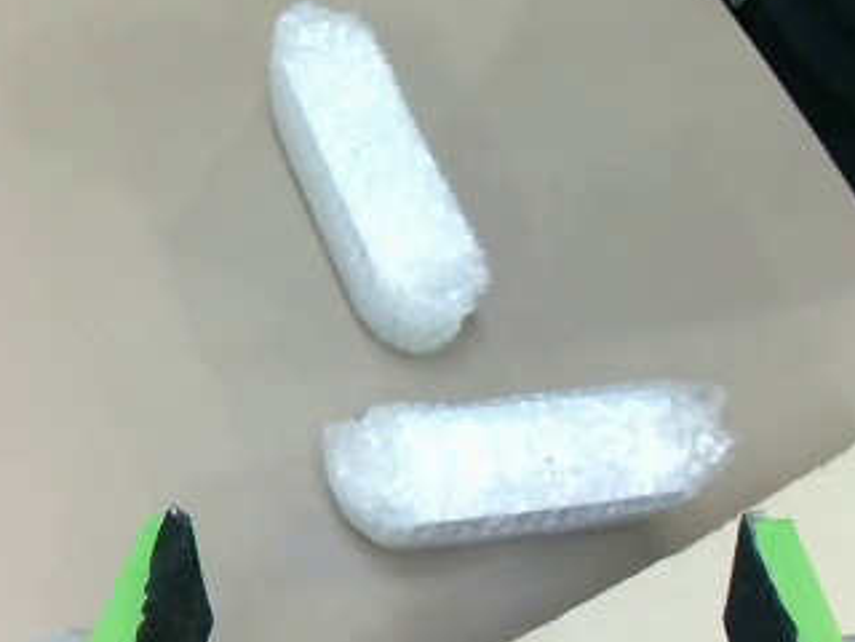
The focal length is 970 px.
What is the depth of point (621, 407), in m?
0.408
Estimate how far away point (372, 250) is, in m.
0.431
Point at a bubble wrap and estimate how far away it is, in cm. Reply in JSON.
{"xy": [404, 250], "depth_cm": 42.9}
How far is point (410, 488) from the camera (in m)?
0.382
